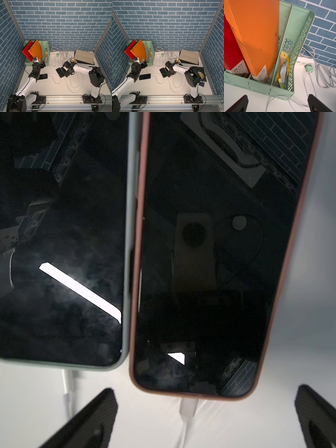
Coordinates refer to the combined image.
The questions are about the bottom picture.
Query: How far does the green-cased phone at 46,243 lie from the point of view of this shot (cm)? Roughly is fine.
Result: 10 cm
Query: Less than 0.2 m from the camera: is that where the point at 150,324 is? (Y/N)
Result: Y
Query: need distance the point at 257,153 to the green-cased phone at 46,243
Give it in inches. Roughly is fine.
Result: 4 in
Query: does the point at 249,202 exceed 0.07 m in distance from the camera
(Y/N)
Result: Y
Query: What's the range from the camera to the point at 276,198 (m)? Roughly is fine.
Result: 0.09 m
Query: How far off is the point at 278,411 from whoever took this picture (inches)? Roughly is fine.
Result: 5 in
